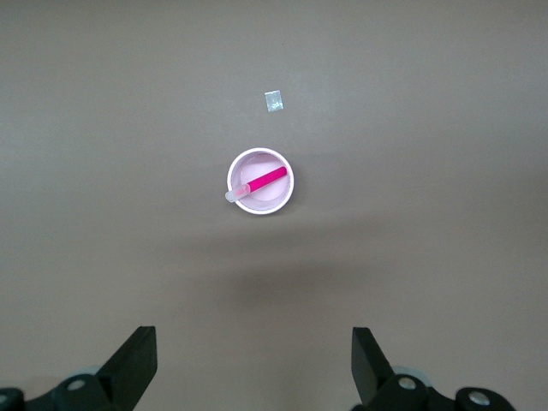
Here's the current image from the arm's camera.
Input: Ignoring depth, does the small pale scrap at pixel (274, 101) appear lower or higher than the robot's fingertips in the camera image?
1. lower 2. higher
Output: 2
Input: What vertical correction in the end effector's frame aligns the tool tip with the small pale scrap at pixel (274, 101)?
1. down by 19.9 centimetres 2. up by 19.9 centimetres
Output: 2
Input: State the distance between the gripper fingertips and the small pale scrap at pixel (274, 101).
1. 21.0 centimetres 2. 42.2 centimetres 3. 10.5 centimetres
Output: 2
